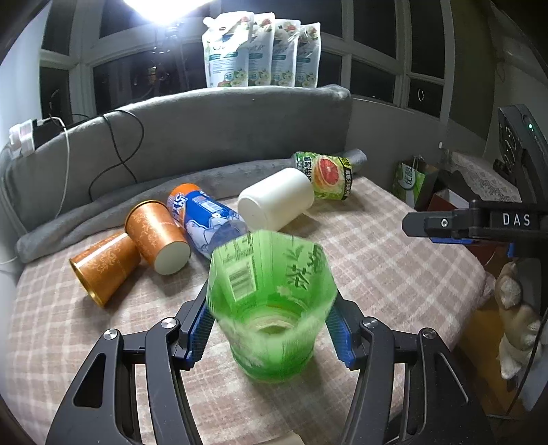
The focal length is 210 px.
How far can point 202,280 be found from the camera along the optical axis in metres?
0.231

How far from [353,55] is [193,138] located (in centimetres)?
141.6

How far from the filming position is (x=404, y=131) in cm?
54.5

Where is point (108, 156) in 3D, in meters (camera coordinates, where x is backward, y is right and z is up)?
(-0.268, -0.279, 0.123)

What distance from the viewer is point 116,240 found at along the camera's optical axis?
203mm

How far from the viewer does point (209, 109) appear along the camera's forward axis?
0.313m

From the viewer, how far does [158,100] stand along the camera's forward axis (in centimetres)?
27.2

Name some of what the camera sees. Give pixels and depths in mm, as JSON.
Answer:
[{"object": "blue cup", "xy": [206, 223], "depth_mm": 221}, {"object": "grey cushion", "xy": [206, 137], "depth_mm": 340}, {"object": "green translucent tea cup", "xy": [271, 308], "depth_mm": 138}, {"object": "grapefruit-label cup", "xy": [325, 175], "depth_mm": 318}, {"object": "white cup", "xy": [277, 205], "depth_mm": 259}]

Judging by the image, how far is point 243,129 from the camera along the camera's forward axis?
36.1 cm

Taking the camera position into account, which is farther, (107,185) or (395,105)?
(395,105)

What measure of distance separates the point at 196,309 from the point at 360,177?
46.0 cm

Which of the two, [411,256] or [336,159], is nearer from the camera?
[411,256]

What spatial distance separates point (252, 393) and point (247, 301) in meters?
0.088

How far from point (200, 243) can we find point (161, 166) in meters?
0.206

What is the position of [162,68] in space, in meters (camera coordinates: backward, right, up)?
(-0.290, -0.215, 0.317)

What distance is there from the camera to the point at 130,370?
0.058 metres

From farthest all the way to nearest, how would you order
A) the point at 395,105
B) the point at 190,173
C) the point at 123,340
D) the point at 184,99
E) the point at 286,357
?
the point at 395,105 > the point at 190,173 > the point at 184,99 > the point at 286,357 > the point at 123,340

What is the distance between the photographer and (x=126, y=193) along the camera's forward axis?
306 mm
